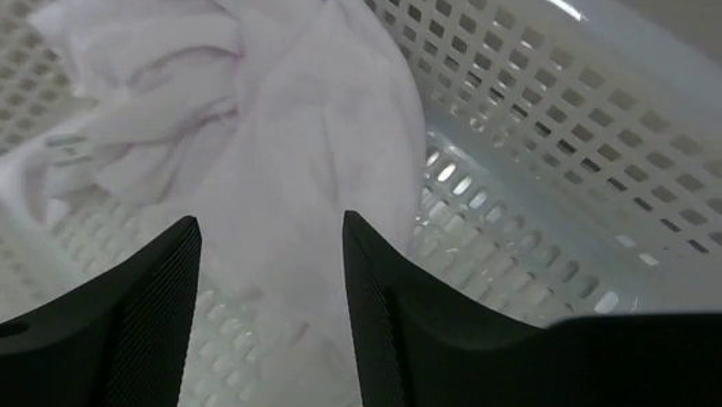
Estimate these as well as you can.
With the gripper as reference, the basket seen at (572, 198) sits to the right.
